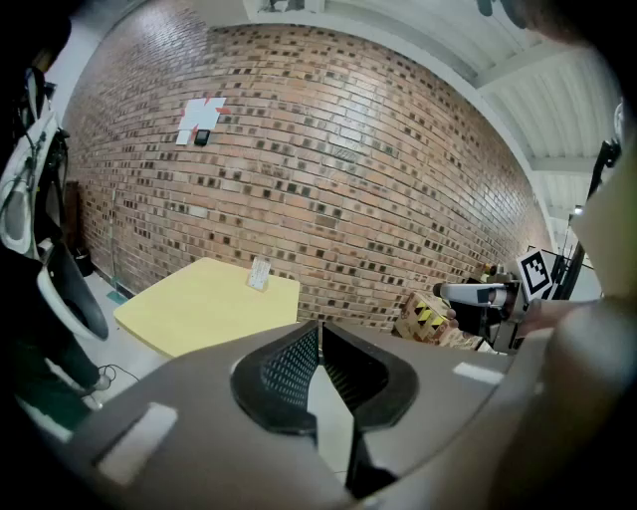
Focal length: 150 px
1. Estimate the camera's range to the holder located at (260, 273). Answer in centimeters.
approx. 67.3 cm
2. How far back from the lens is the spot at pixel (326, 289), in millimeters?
approx. 906 mm
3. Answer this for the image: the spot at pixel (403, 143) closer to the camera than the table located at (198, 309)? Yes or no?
no
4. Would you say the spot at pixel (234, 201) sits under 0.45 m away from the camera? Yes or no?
no
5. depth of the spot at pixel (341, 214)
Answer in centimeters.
approx. 78.9 cm
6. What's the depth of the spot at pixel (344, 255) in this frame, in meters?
approx. 0.853 m
